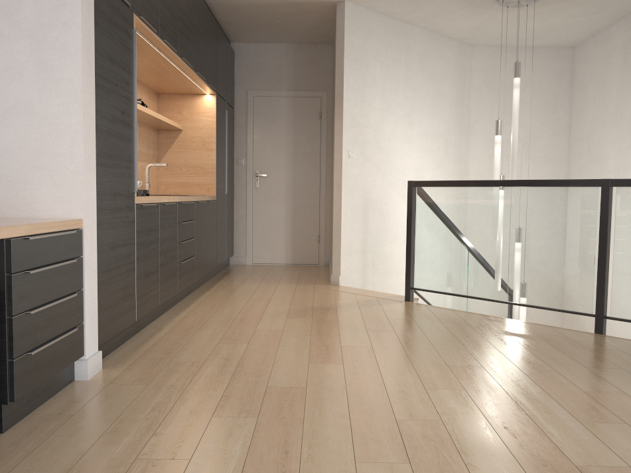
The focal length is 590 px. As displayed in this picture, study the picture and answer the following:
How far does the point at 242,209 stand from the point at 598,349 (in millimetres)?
4724

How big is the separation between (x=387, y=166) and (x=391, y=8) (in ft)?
5.07

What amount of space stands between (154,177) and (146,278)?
95.9 inches

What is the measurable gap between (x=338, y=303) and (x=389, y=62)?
272 cm

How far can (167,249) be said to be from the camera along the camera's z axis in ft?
13.7

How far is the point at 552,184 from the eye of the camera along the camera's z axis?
13.1 feet

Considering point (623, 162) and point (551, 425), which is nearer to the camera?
point (551, 425)

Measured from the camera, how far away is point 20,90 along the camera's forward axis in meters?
2.66

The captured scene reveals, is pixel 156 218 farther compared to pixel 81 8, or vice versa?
pixel 156 218

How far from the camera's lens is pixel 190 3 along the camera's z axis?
4.75 metres

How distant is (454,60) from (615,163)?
212 cm

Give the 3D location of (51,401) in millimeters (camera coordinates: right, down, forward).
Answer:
(-1101, 686, 2460)

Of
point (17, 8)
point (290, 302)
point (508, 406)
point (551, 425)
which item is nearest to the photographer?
point (551, 425)

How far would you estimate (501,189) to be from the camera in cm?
428

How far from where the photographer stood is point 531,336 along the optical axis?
373 cm

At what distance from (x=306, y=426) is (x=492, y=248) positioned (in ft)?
8.49

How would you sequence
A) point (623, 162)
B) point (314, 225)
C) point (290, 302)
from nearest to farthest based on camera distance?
point (290, 302) → point (623, 162) → point (314, 225)

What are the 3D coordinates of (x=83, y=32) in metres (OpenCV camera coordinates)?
(-1.04, -0.92, 2.66)

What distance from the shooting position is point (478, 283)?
4439 millimetres

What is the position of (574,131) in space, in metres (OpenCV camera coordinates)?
(3.10, -1.26, 7.03)

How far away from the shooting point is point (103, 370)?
9.48 feet

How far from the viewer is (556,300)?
13.2 ft
